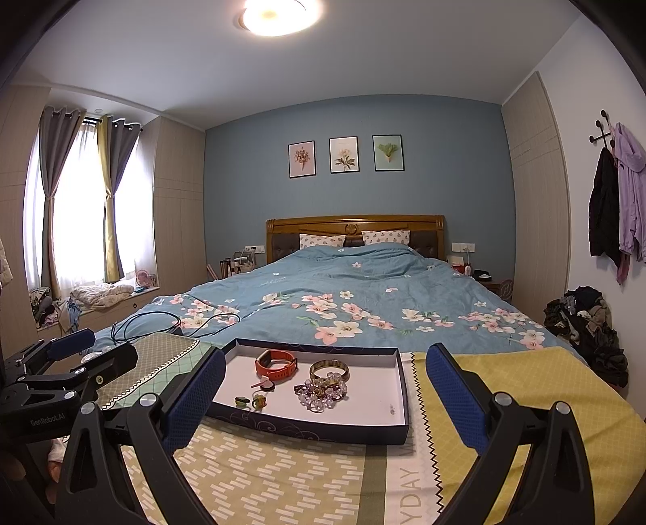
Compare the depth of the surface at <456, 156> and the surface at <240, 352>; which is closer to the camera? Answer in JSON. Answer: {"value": "surface at <240, 352>"}
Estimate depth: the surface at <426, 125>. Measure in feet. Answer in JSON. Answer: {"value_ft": 6.7}
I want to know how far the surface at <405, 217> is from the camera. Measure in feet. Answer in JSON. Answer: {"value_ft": 7.3}
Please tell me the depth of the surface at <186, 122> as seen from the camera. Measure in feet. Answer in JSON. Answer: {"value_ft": 7.3}
